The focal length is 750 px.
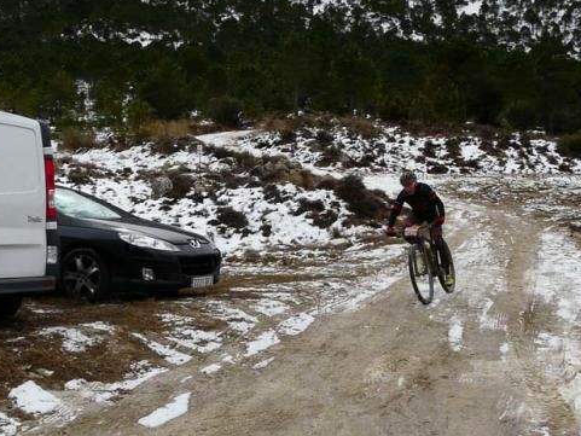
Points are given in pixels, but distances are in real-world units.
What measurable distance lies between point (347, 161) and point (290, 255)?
42.5 feet

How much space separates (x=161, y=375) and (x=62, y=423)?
1331mm

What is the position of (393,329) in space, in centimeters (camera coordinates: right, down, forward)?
(115, 124, 842)

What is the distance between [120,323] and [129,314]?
1.49ft

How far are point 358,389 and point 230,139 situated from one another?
25379mm

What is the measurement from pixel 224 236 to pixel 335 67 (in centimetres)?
3478

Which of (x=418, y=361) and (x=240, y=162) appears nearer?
(x=418, y=361)

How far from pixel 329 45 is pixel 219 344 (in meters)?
55.5

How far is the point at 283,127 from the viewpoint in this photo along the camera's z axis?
32675 mm

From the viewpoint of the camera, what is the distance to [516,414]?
5625 millimetres

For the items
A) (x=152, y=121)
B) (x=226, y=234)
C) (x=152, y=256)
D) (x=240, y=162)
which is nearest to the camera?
(x=152, y=256)

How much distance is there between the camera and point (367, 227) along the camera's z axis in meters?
17.0

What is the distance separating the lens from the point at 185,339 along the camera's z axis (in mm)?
7649

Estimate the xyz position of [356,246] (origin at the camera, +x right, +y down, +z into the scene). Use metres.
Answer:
(1.37, 0.60, 15.51)

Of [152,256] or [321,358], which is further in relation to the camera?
[152,256]

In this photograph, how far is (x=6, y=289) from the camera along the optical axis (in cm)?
701

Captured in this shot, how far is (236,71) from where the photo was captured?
56.2 m

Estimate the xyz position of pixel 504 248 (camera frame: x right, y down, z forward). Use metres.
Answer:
(4.17, 0.59, 14.66)

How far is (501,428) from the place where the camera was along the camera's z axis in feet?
17.5

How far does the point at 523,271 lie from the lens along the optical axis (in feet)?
40.0

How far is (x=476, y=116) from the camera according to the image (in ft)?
163

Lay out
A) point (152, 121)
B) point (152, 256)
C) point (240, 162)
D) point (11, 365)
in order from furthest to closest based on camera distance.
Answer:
point (152, 121)
point (240, 162)
point (152, 256)
point (11, 365)

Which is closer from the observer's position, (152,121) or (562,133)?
(152,121)
